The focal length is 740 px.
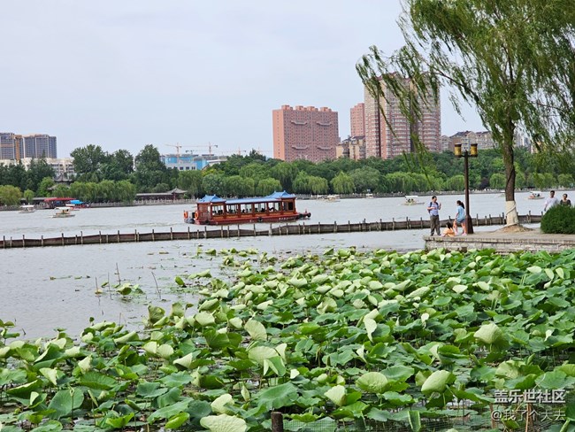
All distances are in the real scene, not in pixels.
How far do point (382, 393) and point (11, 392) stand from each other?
2.41m

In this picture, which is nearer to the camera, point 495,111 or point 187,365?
point 187,365

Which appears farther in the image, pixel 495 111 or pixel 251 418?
pixel 495 111

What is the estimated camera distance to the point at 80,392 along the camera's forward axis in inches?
185

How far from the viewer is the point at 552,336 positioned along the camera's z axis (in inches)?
207

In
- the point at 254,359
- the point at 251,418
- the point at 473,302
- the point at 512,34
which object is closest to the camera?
the point at 251,418

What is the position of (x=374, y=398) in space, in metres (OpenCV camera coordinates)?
(0.53, 1.12, 4.56)

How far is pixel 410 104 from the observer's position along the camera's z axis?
1948 cm

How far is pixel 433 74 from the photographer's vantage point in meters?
19.3

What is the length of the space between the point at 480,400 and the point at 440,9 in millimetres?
16347

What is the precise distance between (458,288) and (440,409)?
3.08 m

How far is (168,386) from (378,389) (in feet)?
4.42

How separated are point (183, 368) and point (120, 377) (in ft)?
1.49

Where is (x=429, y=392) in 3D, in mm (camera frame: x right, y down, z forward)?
(809, 1005, 4234)

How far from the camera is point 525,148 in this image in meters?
19.7

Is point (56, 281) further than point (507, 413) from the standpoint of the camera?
Yes

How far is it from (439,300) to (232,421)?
3.55m

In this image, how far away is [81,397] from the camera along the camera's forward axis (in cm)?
470

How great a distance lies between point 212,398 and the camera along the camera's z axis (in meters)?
4.66

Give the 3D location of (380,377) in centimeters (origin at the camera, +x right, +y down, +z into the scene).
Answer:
(54, 94, 433)

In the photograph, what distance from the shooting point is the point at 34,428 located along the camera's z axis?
438 centimetres

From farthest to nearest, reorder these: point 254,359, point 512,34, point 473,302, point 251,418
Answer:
1. point 512,34
2. point 473,302
3. point 254,359
4. point 251,418

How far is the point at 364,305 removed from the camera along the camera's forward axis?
7.21 meters
